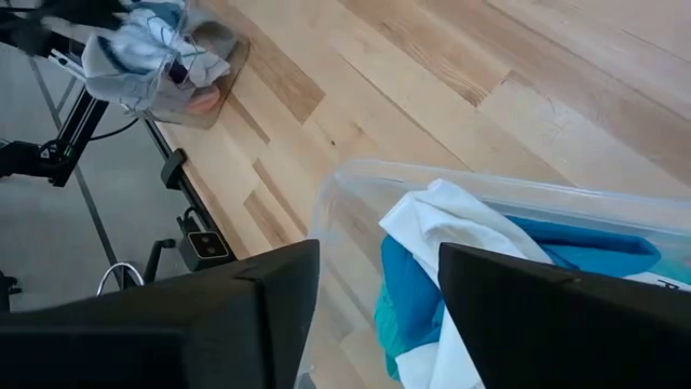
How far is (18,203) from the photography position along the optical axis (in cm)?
295.4

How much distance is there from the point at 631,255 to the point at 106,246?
2660 mm

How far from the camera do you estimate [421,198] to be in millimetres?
179

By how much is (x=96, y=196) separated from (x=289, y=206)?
8.263 ft

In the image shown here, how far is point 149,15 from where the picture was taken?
0.436 metres

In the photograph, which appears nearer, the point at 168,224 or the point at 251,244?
the point at 251,244

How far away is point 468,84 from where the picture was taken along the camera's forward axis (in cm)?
32.7

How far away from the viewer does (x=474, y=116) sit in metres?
0.320

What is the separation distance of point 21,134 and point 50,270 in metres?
1.338

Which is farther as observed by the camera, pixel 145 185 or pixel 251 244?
pixel 145 185

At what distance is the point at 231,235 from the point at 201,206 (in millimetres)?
75

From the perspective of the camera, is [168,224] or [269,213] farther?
[168,224]

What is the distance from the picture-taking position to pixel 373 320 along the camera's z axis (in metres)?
0.351

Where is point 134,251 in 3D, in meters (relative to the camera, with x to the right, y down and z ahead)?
(-1.255, 0.316, 2.052)

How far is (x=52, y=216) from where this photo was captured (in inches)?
103.60

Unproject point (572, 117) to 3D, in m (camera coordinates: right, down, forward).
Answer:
(0.181, -0.065, 0.280)

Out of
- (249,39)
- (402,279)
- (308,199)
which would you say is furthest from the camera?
(249,39)

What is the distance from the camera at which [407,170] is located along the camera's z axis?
0.618 ft

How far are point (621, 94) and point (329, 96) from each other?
27.2 centimetres

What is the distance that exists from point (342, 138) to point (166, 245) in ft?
5.821

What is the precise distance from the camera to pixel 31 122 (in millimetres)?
2939

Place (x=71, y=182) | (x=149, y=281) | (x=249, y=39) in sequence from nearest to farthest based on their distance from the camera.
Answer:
(x=249, y=39), (x=149, y=281), (x=71, y=182)

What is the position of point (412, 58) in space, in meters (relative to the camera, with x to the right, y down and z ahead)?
(0.067, -0.142, 0.358)
